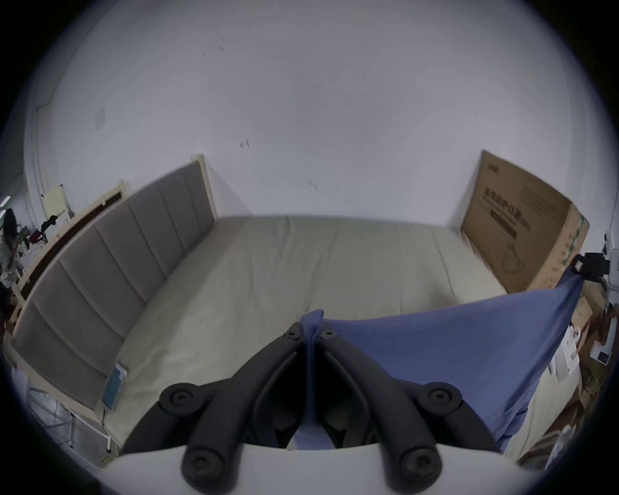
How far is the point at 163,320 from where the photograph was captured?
0.439m

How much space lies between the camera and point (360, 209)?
91.0cm

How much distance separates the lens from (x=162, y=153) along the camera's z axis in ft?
2.524

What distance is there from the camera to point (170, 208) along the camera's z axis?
1.981ft

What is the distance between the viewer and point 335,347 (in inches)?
3.08

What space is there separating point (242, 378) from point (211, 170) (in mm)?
1045

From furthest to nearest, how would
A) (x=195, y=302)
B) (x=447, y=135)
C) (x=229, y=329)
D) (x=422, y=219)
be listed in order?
(x=422, y=219), (x=447, y=135), (x=195, y=302), (x=229, y=329)

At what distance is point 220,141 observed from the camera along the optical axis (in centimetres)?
74.6

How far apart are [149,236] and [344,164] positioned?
2.857 ft

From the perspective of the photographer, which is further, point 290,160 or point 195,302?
point 290,160

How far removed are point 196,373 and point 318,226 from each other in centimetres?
73.9

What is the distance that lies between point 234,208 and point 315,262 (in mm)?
616

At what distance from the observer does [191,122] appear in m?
0.672

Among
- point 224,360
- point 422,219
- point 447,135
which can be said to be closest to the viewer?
point 224,360

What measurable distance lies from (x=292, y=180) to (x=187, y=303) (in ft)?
2.296

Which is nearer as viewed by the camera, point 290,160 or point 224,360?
point 224,360

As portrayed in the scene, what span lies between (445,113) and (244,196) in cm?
110.9

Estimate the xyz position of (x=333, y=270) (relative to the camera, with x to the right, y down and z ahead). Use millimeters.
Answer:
(83, 76, 624)

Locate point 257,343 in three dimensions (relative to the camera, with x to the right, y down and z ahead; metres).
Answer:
(-0.132, 0.241, 0.416)

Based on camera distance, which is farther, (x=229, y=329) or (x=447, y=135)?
(x=447, y=135)

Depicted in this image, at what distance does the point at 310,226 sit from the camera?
852 millimetres

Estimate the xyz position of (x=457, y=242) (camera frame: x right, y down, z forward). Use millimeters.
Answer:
(762, -29, 744)

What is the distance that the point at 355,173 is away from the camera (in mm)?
803
